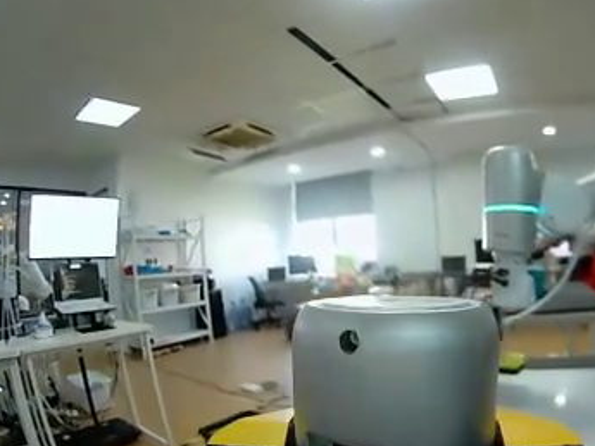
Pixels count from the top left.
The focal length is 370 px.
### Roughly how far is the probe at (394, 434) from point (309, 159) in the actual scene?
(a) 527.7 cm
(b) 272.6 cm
(a)

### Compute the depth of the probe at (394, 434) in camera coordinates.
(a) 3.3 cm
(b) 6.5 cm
(b)

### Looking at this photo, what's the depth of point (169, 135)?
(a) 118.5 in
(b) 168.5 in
(b)

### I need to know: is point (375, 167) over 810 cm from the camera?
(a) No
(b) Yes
(a)

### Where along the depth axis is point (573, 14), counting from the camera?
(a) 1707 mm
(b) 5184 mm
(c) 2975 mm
(a)

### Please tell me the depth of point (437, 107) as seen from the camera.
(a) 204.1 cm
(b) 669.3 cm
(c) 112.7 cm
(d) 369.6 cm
(d)

